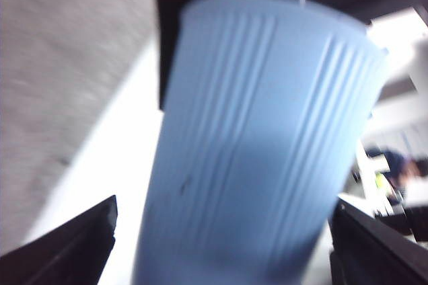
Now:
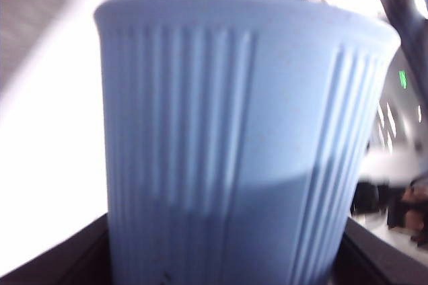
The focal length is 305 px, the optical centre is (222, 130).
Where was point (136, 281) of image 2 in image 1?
on the gripper
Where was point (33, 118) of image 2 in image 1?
[117, 160]
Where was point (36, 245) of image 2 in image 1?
[119, 266]
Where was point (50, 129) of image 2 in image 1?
[128, 168]
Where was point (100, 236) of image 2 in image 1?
on the gripper
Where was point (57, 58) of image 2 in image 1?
[132, 111]
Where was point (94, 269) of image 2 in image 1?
on the gripper
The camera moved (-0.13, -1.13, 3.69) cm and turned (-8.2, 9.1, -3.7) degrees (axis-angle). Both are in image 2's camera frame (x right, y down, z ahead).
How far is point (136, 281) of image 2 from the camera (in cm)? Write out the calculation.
Same point in image 1: it moves with the camera, so can't triangulate
Depth ~ 7.4 cm
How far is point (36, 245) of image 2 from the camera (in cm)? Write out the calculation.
Same point in image 1: (119, 266)
Lens distortion: small
Corrected for the turn = (119, 266) rotated by (8.2, -9.1, 3.7) degrees = (61, 215)
Parallax in y = 215 - 245 = -30 px
Pixels from centre = 215 - 130 = 85 px
Depth = (focal length * move down - pixels from centre * move ahead) / parallax = (305 * (-1.13) - 85 * 3.69) / (-30) = (-344.65 - 313.65) / (-30) = -658.3 / (-30) = 21.9 cm
